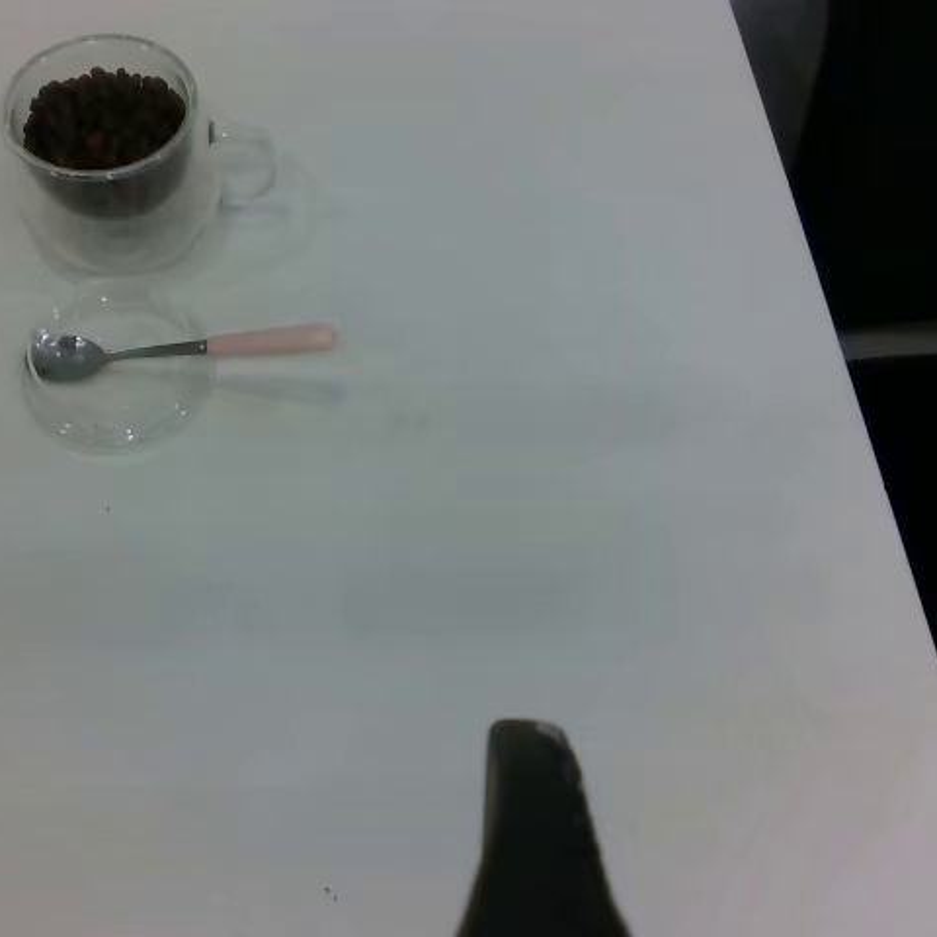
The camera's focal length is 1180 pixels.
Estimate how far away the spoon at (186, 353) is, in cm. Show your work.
Real span ~ 14.0 cm
Edges: (30, 359), (330, 348)
Span in pixels = sqrt((330 - 30)**2 + (359 - 348)**2) = 300 px
Depth = focal length * real span / span in pixels = 1180 * 14.0 / 300 = 55.1 cm
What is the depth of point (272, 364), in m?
0.553
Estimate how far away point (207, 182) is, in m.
0.606
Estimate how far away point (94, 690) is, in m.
0.478
